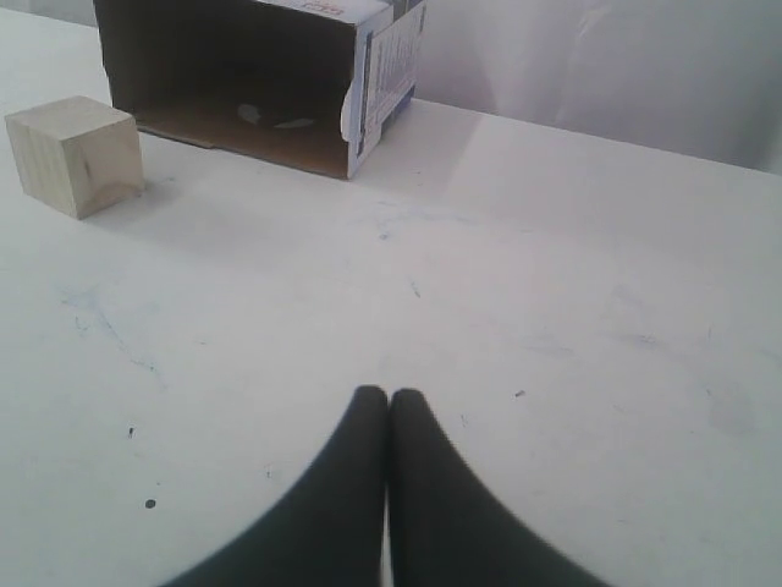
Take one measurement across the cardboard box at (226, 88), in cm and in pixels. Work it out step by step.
True span ≈ 31.5 cm
Edges: (111, 88), (413, 88)
Apparent span = 413 - 111 = 302 px
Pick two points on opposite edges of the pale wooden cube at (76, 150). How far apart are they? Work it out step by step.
True span ≈ 8.8 cm
Edges: (64, 100), (93, 213)
Apparent span = √((93 - 64)² + (213 - 100)²) = 117 px
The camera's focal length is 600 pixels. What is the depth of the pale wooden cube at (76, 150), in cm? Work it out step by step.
Distance from the camera = focal length · true span / apparent span = 600 · 8.8 / 117 = 45.1 cm
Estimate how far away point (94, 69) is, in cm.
70.5
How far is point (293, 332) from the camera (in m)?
0.371
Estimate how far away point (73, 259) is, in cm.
40.7
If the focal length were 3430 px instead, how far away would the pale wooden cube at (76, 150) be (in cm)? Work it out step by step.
Distance from the camera = focal length · true span / apparent span = 3430 · 8.8 / 117 = 258.0 cm
